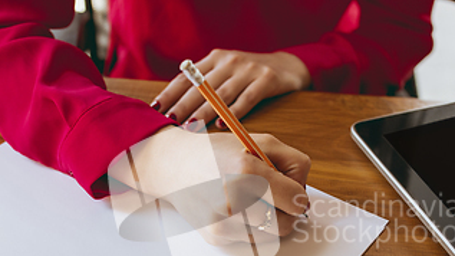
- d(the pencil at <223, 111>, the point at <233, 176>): 4.9 cm.
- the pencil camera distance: 41.5 cm.
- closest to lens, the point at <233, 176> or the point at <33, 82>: The point at <233, 176>.
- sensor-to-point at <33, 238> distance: 44.0 cm.
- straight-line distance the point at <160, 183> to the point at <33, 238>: 10.4 cm.
